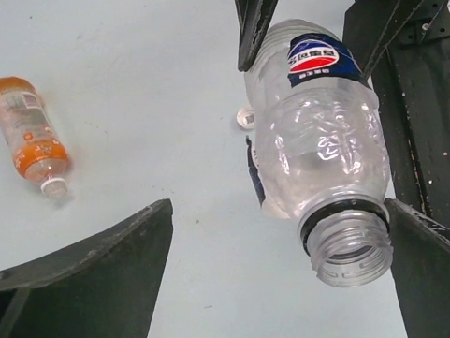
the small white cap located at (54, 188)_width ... 3 cm
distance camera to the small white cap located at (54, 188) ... 50 cm
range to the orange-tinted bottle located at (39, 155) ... 50 cm
